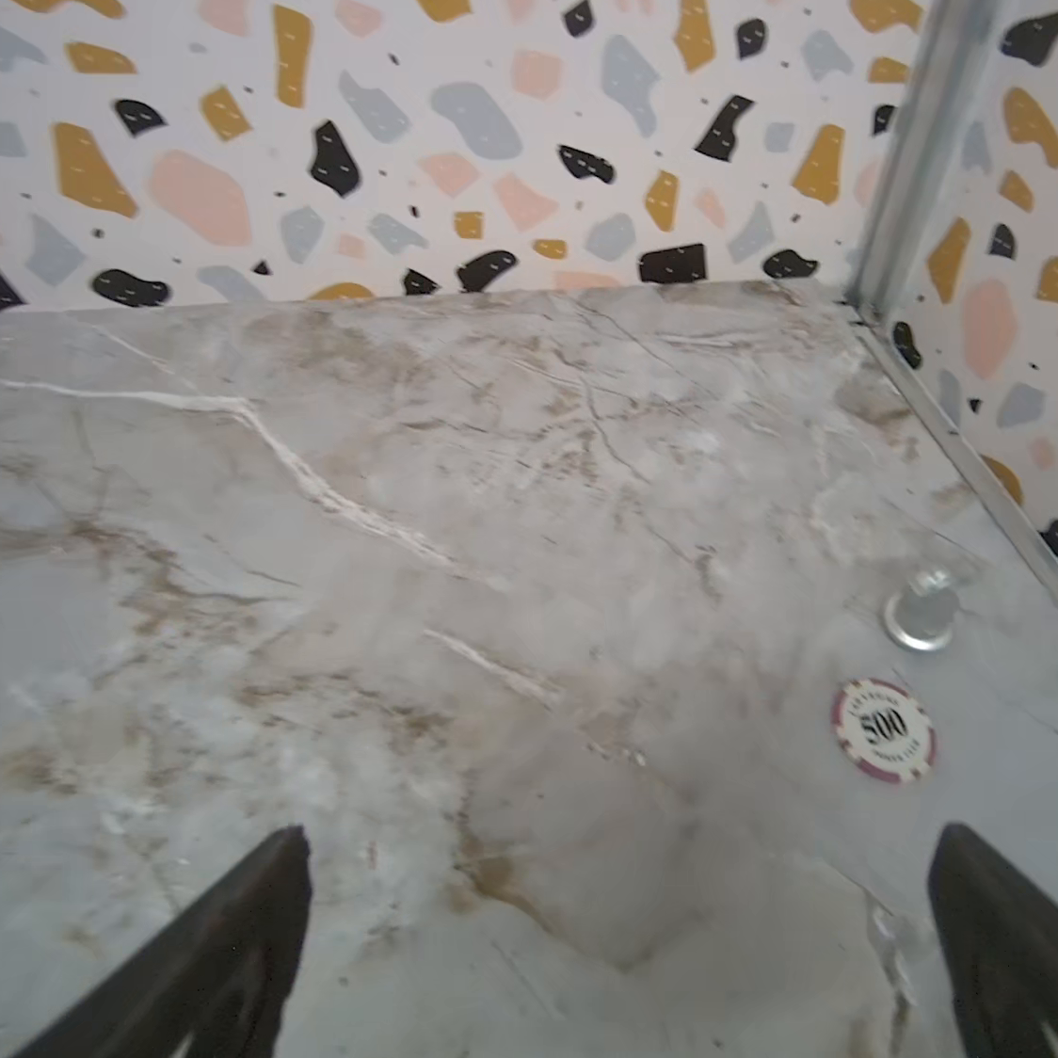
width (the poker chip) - 0.042 m.
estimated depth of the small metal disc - 0.263 m.
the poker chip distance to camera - 0.253 m.
